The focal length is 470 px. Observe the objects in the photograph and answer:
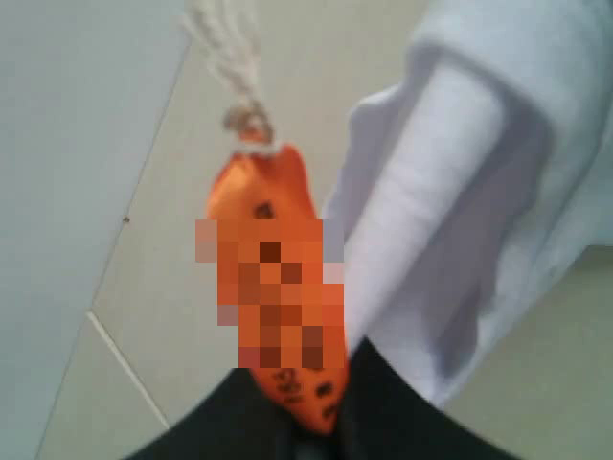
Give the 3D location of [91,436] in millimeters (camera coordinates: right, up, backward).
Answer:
(-231, -247, -517)

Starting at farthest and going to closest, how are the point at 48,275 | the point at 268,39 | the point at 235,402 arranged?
the point at 48,275 > the point at 268,39 > the point at 235,402

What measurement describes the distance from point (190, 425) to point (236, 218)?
3.0 cm

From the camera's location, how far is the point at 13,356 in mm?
488

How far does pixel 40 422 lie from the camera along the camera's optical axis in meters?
0.576

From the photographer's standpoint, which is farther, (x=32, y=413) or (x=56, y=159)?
(x=32, y=413)

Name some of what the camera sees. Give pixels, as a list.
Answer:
- orange neck tag (263, 196)

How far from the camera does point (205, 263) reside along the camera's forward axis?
1.280 feet

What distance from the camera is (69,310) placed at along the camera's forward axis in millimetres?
498

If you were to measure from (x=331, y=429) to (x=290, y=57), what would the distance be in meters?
0.289

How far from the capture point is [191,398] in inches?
16.36

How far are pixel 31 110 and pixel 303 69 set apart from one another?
0.208 meters

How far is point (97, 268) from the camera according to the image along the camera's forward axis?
1.592 feet

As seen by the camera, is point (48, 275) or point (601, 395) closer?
point (601, 395)

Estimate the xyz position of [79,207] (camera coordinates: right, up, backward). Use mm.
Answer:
(-204, 1, -432)

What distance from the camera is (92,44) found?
0.353m

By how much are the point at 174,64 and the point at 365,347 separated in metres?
0.362

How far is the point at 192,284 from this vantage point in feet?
1.318
